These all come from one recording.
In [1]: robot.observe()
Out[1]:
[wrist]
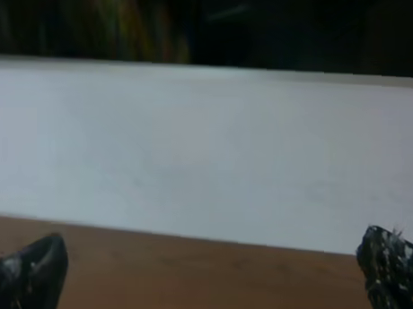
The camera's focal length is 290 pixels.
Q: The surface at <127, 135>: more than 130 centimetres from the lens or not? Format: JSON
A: {"result": false}
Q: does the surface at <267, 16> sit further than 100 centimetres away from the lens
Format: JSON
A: {"result": false}
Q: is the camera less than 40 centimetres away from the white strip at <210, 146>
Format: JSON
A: {"result": false}
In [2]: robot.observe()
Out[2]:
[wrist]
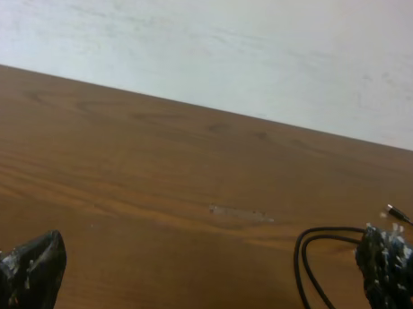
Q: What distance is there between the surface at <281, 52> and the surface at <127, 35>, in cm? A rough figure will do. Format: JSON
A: {"result_cm": 29}
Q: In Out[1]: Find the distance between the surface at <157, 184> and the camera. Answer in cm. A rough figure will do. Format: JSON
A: {"result_cm": 65}
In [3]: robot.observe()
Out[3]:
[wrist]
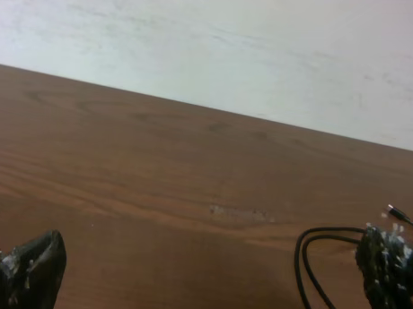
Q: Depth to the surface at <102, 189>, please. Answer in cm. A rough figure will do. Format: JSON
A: {"result_cm": 35}
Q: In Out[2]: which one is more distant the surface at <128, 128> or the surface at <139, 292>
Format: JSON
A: {"result": "surface at <128, 128>"}
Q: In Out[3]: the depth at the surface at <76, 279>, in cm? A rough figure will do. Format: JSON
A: {"result_cm": 25}
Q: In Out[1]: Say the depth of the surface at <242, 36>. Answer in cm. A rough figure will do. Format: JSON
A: {"result_cm": 62}
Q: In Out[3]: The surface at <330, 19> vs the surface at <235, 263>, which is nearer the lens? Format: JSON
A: {"result": "surface at <235, 263>"}
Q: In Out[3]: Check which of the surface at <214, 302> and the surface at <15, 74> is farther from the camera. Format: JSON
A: {"result": "surface at <15, 74>"}
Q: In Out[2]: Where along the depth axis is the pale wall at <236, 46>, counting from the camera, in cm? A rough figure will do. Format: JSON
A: {"result_cm": 55}
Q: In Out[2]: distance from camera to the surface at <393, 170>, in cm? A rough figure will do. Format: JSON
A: {"result_cm": 54}
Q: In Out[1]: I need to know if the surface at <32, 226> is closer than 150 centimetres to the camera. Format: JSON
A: {"result": true}
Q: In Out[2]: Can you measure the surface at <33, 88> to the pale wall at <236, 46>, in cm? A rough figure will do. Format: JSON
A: {"result_cm": 38}
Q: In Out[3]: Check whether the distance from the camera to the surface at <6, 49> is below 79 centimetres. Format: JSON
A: {"result": true}
